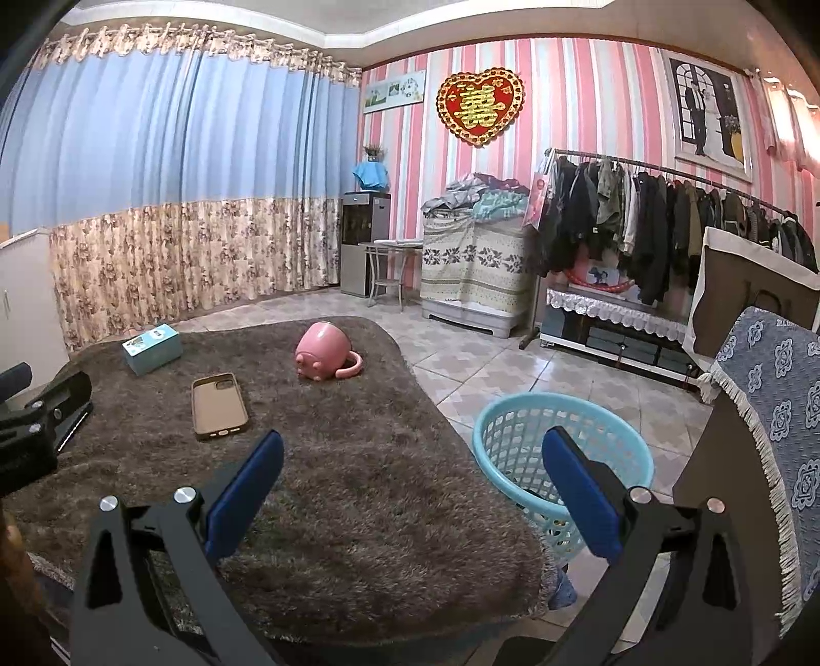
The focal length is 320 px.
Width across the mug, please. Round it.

9 cm

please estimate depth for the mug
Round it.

45 cm

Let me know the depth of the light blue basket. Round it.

47 cm

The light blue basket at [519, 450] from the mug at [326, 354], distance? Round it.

34 cm

